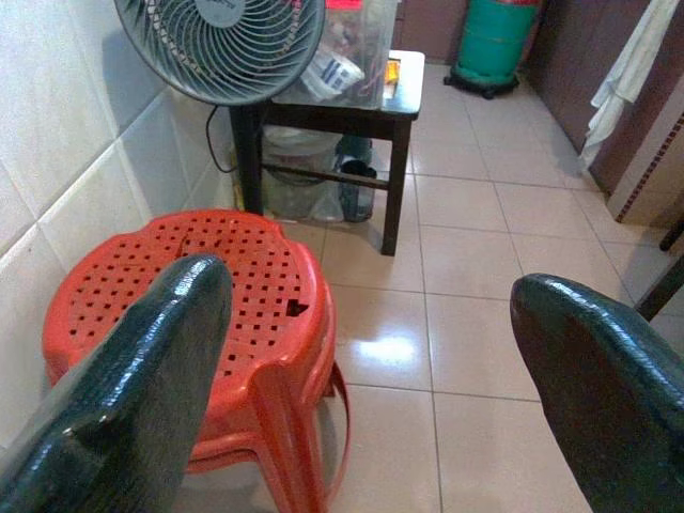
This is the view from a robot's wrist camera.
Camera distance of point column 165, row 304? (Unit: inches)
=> Roughly 2.9 inches from the viewpoint.
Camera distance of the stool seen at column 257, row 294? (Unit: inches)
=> Roughly 18.9 inches from the viewpoint.
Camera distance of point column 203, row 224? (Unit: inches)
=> Roughly 21.8 inches from the viewpoint.
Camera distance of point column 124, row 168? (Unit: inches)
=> Roughly 26.4 inches from the viewpoint.
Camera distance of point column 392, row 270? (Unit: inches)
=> Roughly 45.1 inches from the viewpoint.
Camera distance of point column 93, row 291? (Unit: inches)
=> Roughly 18.8 inches from the viewpoint.
